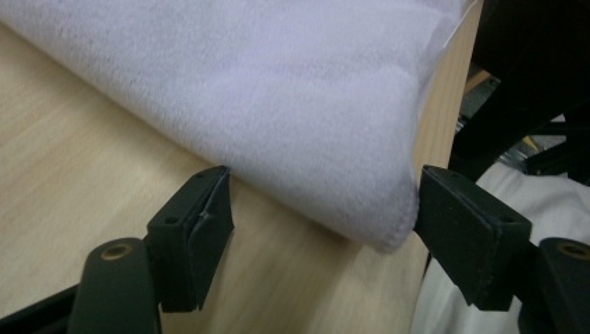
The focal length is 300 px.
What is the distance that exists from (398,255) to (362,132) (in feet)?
0.198

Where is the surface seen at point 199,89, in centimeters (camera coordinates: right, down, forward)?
(-2.9, -2.4, 9.3)

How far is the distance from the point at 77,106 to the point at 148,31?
42mm

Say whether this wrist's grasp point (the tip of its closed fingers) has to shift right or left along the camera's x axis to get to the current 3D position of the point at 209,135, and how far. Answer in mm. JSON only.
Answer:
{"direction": "left", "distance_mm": 36}

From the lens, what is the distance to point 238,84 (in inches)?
3.80

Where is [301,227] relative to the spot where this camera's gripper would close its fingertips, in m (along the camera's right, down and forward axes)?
(-0.008, 0.017, 0.006)

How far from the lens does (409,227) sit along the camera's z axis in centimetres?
9.4

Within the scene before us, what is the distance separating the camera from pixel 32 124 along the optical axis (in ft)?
0.330

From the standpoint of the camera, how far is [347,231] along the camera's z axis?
10.5 cm

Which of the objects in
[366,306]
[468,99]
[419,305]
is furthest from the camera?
[468,99]

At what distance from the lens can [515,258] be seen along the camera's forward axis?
0.066 meters

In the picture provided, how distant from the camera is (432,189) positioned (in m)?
0.089

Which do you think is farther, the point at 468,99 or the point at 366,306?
the point at 468,99

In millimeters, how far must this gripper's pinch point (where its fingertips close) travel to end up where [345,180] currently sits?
24

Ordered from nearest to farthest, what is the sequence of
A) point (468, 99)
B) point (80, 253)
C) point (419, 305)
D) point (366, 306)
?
point (80, 253) → point (366, 306) → point (419, 305) → point (468, 99)

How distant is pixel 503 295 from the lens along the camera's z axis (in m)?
0.068

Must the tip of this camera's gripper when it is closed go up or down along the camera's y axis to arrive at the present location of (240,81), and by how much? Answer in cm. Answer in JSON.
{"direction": "up", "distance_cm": 3.4}

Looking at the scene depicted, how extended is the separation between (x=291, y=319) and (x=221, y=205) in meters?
0.049

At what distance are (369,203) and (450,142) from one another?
101 millimetres

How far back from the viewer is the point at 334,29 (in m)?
0.129

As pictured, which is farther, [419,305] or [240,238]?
[419,305]

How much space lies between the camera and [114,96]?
102 millimetres

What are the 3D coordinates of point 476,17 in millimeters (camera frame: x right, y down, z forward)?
(144, -117, 235)

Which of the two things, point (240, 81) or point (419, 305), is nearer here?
point (240, 81)

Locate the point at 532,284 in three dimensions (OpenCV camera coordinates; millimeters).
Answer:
(50, 25, 63)

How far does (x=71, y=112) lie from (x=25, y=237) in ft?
0.148

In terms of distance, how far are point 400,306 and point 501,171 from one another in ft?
0.642
